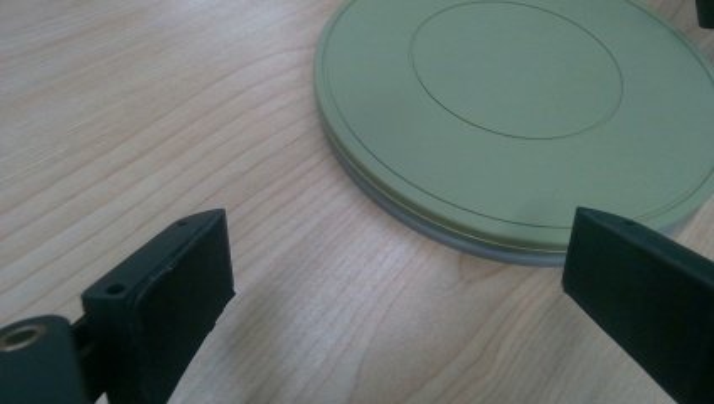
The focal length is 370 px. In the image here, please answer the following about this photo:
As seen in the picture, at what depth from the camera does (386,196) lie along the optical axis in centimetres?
12.6

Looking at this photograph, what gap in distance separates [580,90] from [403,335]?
0.381 ft

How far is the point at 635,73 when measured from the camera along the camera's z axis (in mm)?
145

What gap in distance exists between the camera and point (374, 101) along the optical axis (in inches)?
5.49

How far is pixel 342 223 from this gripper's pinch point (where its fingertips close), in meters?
0.020

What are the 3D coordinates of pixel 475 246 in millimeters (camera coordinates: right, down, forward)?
(39, 15, 118)

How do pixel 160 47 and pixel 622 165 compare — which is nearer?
pixel 622 165

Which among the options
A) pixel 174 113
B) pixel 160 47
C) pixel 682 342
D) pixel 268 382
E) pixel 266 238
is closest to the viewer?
pixel 682 342

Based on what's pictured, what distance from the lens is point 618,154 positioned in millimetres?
127

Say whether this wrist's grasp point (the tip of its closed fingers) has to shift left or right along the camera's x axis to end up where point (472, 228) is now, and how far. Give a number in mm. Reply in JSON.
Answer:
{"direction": "right", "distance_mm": 27}

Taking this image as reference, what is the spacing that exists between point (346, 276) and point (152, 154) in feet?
0.292

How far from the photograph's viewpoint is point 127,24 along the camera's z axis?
180 mm

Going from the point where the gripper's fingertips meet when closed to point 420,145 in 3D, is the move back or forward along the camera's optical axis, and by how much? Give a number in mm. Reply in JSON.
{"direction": "forward", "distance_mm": 18}

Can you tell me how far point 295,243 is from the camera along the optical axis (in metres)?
0.121

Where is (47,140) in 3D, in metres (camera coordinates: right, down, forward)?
(-0.121, -0.024, 0.142)

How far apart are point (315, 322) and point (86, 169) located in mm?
105

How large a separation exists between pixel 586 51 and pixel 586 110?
0.034 m

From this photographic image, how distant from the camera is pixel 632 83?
0.143 meters

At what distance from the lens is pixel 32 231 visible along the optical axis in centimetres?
12.2

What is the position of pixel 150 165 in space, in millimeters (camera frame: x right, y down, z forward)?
(-77, -13, 136)

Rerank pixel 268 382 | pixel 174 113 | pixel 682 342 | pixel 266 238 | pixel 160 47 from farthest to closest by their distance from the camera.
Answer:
pixel 160 47, pixel 174 113, pixel 266 238, pixel 268 382, pixel 682 342

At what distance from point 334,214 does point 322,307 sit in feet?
0.105

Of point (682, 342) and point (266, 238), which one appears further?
point (266, 238)

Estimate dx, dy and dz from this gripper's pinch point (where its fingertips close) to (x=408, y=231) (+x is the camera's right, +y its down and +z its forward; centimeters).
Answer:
(0.7, 0.4, 1.1)

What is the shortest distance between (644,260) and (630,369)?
0.056m

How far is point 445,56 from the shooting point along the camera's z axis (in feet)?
0.493

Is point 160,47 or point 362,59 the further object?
point 160,47
